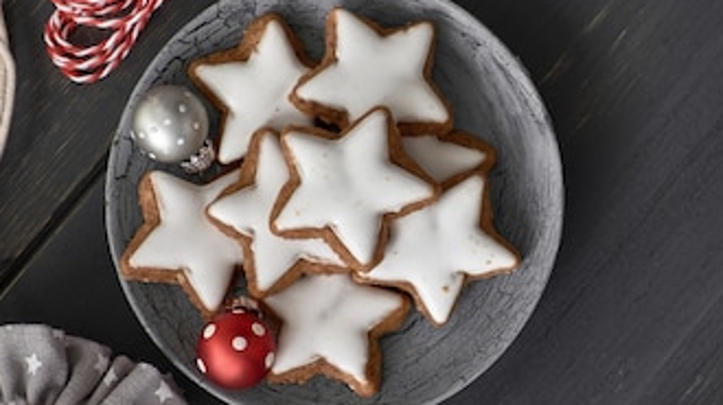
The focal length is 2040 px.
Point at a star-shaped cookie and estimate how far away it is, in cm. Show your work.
Position in the image: (255, 220)
Edges: (253, 139), (283, 285)
Size in pixels = sqrt((283 - 253)**2 + (285 - 139)**2) = 149 px
Real size ~ 3.7 cm
Depth = focal length * real size / size in pixels = 2040 * 3.7 / 149 = 50.7 cm
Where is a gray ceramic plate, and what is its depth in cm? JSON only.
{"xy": [474, 106], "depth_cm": 52.9}
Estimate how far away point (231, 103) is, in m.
0.51
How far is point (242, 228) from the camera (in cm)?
50.5
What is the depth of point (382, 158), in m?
0.50
